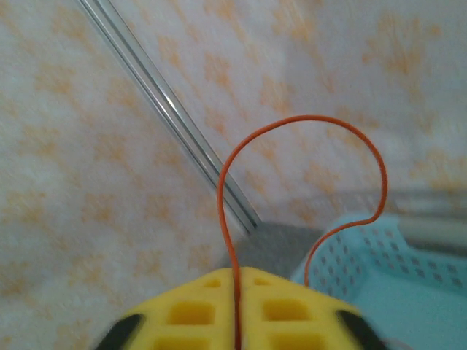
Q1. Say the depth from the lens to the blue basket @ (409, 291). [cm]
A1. about 28 cm

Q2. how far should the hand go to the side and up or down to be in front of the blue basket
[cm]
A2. right: 17 cm, then down: 16 cm

